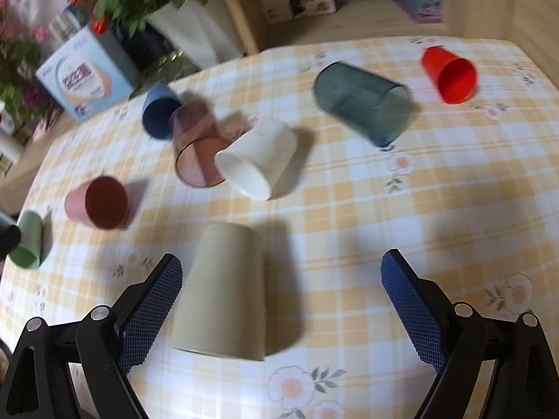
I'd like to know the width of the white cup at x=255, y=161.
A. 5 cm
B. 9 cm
A
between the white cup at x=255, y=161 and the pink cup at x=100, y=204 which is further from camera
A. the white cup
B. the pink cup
B
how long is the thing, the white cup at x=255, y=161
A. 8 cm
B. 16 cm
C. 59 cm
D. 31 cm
A
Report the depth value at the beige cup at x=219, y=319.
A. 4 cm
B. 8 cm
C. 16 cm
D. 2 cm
C
